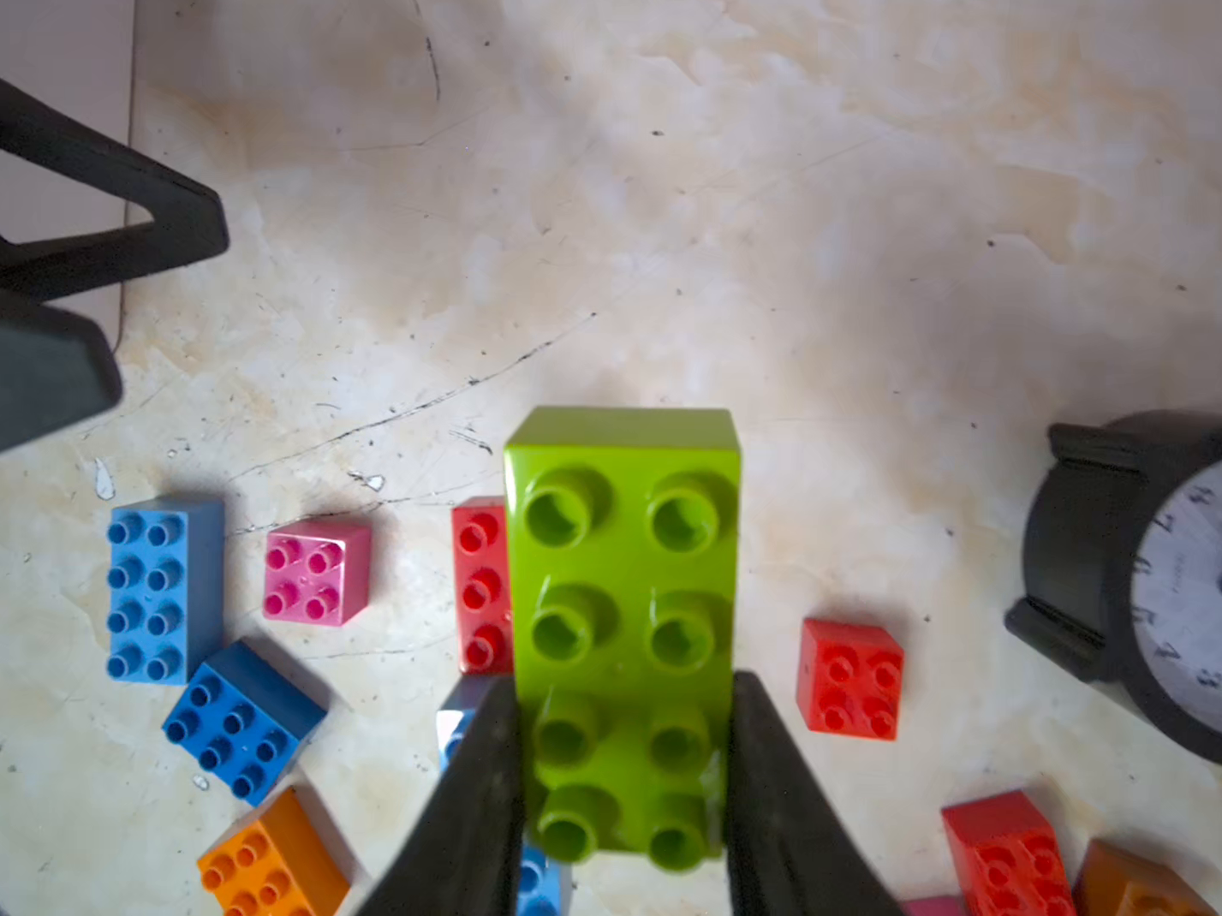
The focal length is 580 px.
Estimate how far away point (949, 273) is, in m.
0.22
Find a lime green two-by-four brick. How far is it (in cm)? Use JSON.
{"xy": [621, 484], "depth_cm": 7.7}
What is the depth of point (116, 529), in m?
0.22
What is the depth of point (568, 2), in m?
0.23
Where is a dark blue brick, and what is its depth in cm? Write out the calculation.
Pixel: (244, 720)
Opposite edges: (192, 680), (291, 761)
Span in pixels = √((291 - 192)² + (761 - 680)²) = 128 px
True span ≈ 4.8 cm
Distance = focal length · true span / span in pixels = 580 · 4.8 / 128 = 21.8 cm
